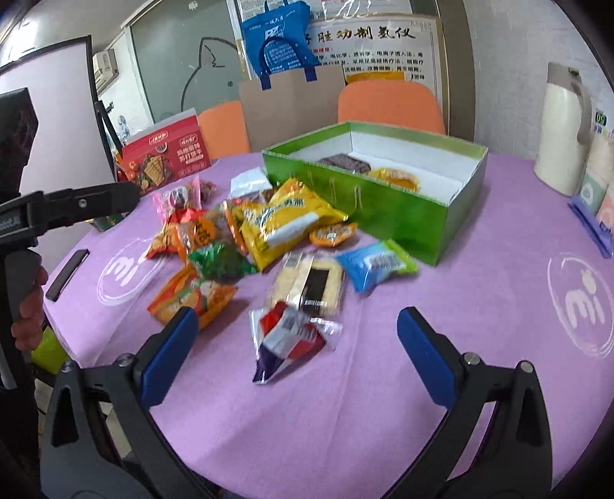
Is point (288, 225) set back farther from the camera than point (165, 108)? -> nope
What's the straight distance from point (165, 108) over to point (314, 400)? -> That's roughly 1.715 m.
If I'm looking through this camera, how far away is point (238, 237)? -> 0.246 m from the camera.
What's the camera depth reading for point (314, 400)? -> About 0.128 m from the camera.
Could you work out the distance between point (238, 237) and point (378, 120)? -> Approximately 0.628 m.
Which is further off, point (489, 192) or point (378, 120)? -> It would be point (378, 120).
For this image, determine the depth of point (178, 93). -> Looks like 1.122 m.
